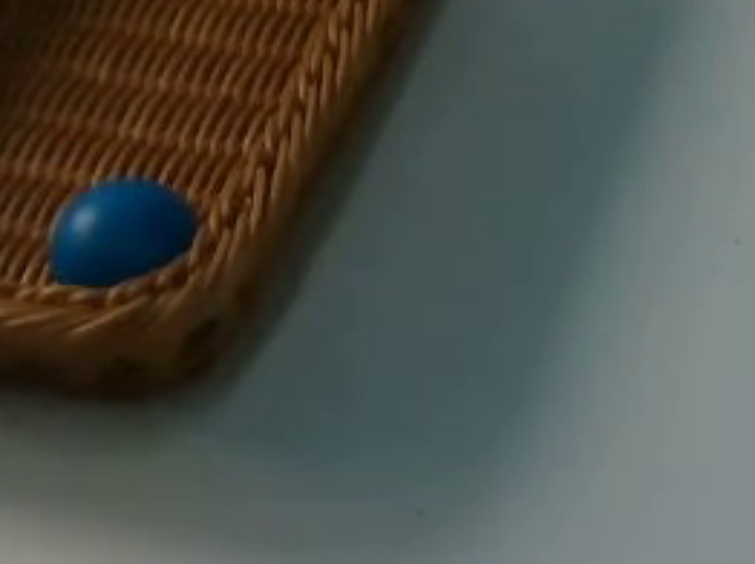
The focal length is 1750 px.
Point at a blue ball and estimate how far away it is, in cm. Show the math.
Location: (125, 228)
Endpoints: (49, 254), (188, 207)
Size in the image = √((188 - 49)² + (254 - 207)²) = 147 px
Physical size ≈ 4.0 cm
Depth = focal length · physical size / size in the image = 1750 · 4.0 / 147 = 47.6 cm
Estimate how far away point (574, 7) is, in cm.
60.3
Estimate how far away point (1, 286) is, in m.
0.454
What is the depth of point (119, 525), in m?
0.462
